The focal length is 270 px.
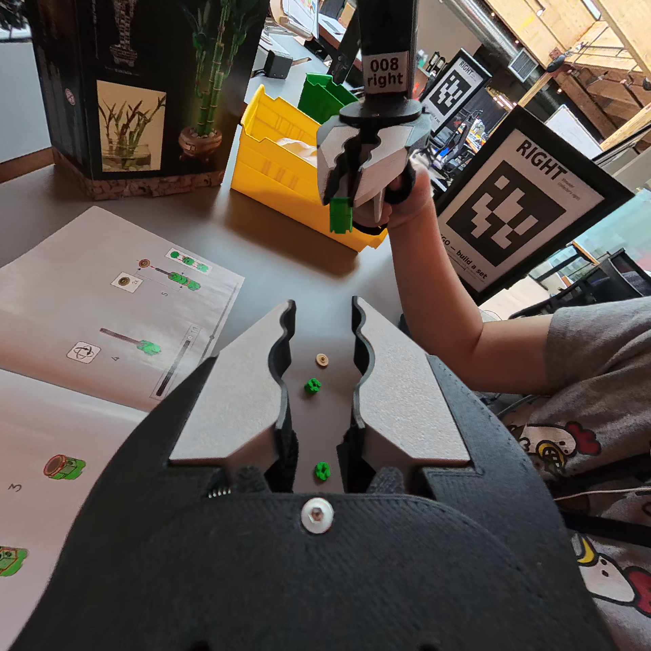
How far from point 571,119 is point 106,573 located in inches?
157.82

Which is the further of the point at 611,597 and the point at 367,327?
the point at 611,597

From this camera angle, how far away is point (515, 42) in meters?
4.980

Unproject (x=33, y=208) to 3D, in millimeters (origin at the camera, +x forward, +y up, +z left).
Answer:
(266, 114, 284)

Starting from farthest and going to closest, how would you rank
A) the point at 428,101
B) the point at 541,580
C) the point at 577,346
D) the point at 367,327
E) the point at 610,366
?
1. the point at 428,101
2. the point at 577,346
3. the point at 610,366
4. the point at 367,327
5. the point at 541,580

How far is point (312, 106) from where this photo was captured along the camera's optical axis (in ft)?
2.265

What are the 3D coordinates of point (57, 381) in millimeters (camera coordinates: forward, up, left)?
(203, -42, 199)

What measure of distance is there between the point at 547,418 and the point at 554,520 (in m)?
0.345

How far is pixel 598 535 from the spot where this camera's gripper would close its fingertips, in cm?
33.4

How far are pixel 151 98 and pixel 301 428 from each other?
1.203 feet

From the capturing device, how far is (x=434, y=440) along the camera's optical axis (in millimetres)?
67

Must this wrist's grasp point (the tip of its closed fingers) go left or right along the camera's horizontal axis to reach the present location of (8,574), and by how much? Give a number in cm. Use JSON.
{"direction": "left", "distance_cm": 17.2}

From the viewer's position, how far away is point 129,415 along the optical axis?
8.40 inches

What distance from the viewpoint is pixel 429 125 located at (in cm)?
21.8

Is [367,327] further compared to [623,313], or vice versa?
[623,313]

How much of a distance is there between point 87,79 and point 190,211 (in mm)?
156

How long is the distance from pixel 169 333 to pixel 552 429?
16.77 inches

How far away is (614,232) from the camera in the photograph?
4554 mm

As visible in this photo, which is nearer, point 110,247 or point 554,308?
point 110,247

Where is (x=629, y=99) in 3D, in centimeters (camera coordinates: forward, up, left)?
(485.3, 402.2, -539.5)

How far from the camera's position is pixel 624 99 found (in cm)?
488.4

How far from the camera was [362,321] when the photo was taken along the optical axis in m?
0.113

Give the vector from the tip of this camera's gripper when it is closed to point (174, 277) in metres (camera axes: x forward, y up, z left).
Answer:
(0.152, 0.039, 0.168)

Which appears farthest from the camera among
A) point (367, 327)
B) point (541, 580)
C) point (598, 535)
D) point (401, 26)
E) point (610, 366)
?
point (610, 366)

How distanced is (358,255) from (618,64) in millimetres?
7386

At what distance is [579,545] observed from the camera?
0.827 feet

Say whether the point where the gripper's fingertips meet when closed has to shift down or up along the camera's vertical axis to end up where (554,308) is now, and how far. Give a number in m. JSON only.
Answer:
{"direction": "up", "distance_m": 0.087}
